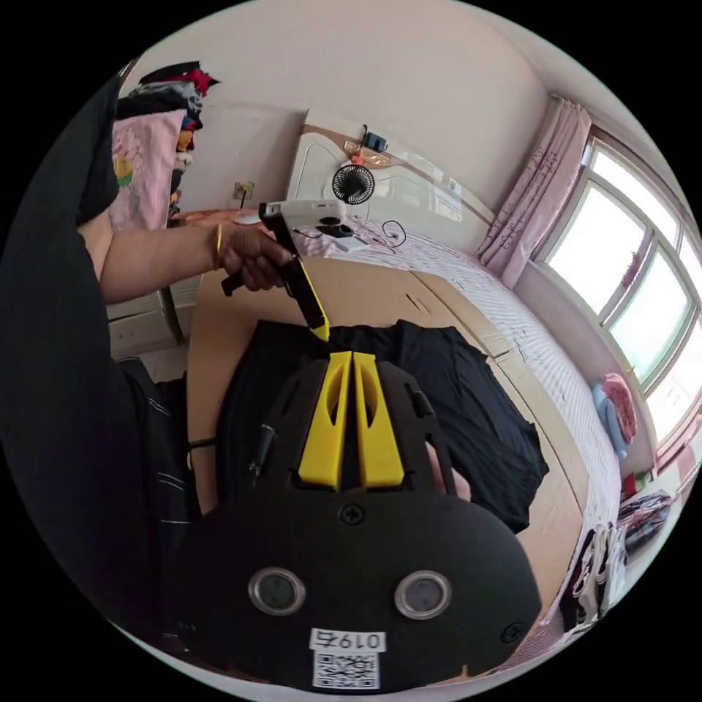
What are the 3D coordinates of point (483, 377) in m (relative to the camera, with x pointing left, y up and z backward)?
(-0.404, -0.072, -0.561)

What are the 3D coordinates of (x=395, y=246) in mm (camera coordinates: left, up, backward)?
(-277, 717, -1235)

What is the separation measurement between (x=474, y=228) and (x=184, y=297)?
282.5cm

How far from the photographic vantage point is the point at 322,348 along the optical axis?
0.40 metres

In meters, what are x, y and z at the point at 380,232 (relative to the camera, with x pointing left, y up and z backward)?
(-0.190, 0.850, -1.288)

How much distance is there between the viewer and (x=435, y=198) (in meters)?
1.47

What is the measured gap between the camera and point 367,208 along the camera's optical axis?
1299 mm

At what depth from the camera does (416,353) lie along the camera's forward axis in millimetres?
508

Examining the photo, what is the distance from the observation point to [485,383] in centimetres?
54.3

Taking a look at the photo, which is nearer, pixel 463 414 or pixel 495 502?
pixel 495 502

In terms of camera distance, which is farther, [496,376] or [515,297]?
[515,297]

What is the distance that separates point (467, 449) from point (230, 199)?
5.632 feet

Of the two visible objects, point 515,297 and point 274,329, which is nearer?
point 274,329

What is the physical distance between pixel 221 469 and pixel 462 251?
278.0 cm

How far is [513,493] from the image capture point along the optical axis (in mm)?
309

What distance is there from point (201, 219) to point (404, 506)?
54.86 inches

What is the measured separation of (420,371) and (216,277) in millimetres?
605

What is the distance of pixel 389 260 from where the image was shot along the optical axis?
1015 mm

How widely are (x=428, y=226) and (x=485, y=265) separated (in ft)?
3.67

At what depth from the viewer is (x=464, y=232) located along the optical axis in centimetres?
190.5

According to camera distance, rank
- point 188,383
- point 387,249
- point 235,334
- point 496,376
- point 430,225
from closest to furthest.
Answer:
point 188,383
point 235,334
point 496,376
point 387,249
point 430,225

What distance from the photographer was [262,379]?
32.8 centimetres

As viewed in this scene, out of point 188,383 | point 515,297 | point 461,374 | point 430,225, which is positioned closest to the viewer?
point 188,383
